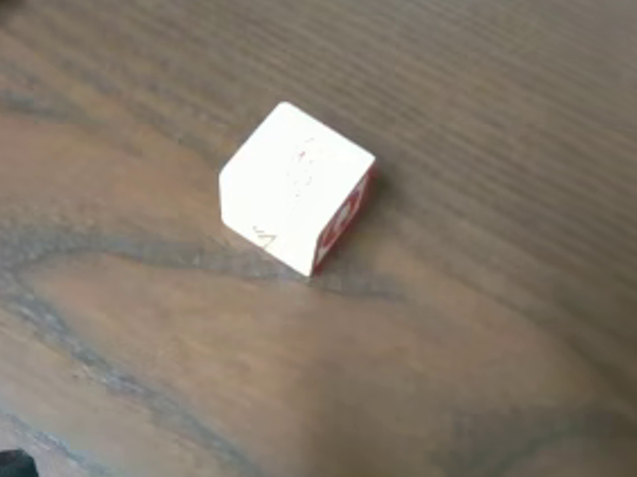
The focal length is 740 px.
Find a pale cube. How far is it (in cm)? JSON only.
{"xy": [294, 186], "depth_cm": 18.7}
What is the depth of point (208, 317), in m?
0.20
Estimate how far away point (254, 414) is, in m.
0.19
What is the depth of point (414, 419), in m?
0.20
